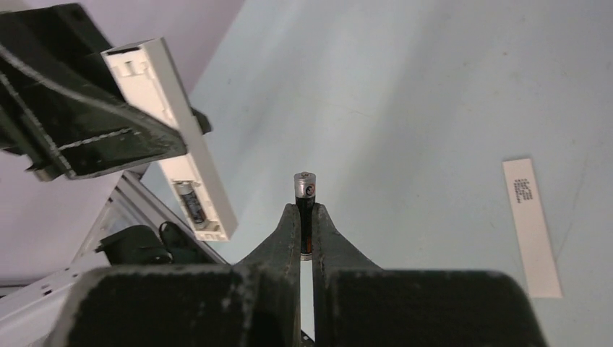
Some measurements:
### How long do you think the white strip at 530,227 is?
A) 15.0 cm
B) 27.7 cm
A

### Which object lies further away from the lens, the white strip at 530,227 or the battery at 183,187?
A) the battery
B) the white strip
B

